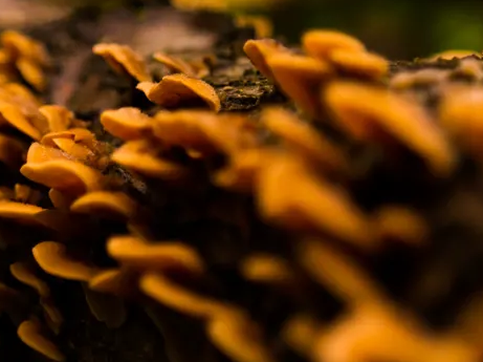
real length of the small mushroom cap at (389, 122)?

1.6 cm

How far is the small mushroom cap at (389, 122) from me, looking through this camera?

10.6 cm

